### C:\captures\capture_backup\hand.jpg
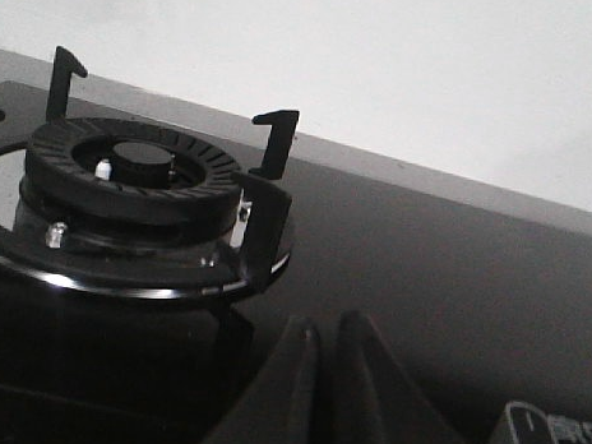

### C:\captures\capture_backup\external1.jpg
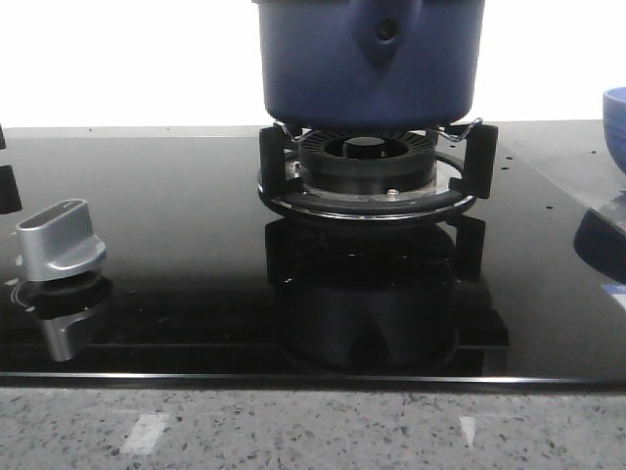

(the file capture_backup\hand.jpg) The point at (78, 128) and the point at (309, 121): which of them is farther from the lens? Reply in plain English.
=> Between the point at (78, 128) and the point at (309, 121), the object deeper in the scene is the point at (309, 121).
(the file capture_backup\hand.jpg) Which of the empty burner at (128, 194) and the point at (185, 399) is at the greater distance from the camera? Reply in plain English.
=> Given the empty burner at (128, 194) and the point at (185, 399), the farther one from the lens is the empty burner at (128, 194).
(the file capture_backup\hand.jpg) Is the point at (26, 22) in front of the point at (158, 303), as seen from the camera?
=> No.
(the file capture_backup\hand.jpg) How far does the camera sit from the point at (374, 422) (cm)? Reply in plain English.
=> The point at (374, 422) has a depth from the camera of 7.6cm.
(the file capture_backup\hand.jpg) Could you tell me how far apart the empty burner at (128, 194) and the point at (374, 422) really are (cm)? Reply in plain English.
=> The real-world distance between the empty burner at (128, 194) and the point at (374, 422) is approximately 24.3cm.
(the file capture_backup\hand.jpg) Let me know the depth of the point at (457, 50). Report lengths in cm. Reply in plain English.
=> The distance from the camera to the point at (457, 50) is 55.7cm.
